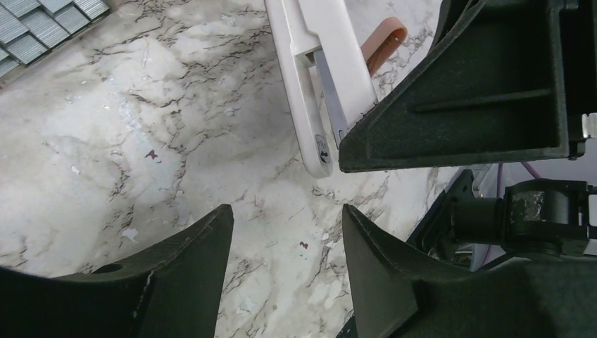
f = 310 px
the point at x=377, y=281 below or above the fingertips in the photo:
below
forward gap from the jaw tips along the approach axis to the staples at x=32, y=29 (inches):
2.4
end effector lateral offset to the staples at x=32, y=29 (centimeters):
left 11.9
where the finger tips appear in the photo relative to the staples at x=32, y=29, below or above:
below
